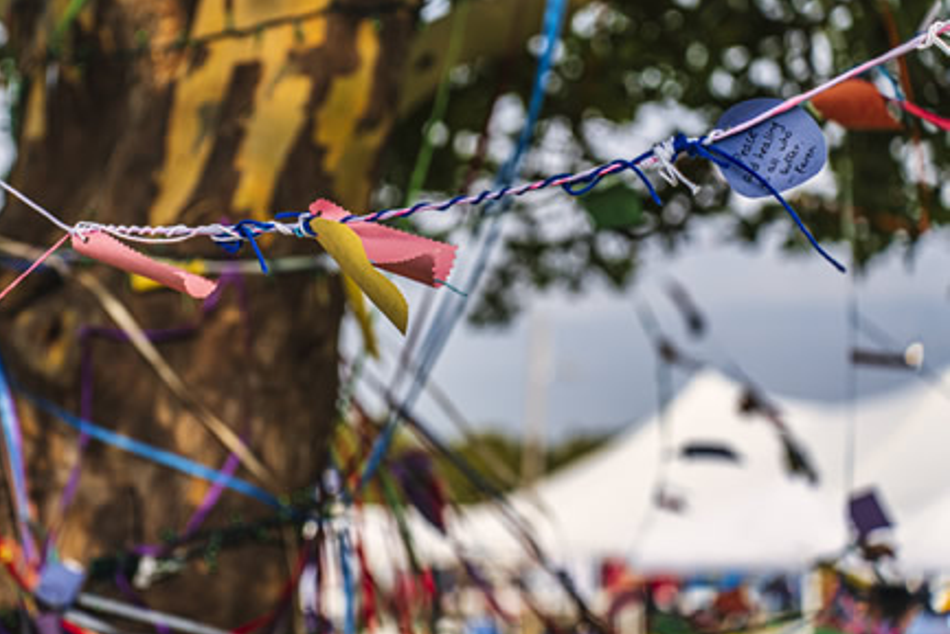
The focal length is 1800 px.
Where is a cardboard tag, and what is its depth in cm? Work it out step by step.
Location: (771, 148)
Endpoints: (714, 143), (826, 152)
Span in the image = √((826 - 714)² + (152 - 143)²) = 112 px
Physical span ≈ 5.7 cm
Depth = focal length · physical span / span in the image = 1800 · 5.7 / 112 = 91.6 cm
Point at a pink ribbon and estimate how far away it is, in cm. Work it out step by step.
Location: (396, 248)
Endpoints: (310, 205), (450, 273)
Span in the image = √((450 - 310)² + (273 - 205)²) = 156 px
Physical span ≈ 7.7 cm
Depth = focal length · physical span / span in the image = 1800 · 7.7 / 156 = 88.8 cm
